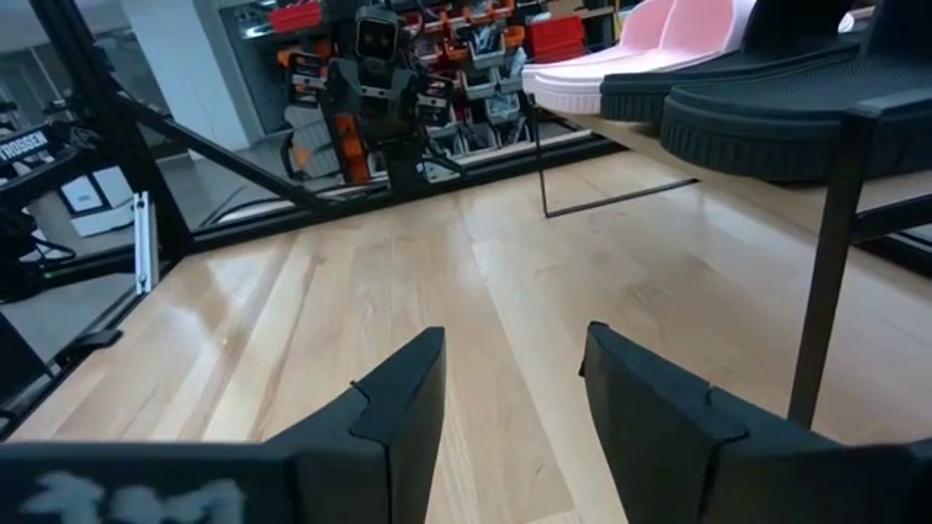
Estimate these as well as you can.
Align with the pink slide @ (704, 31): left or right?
That's right.
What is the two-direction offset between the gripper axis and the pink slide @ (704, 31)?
It's 6.5 inches right and 3.8 inches up.
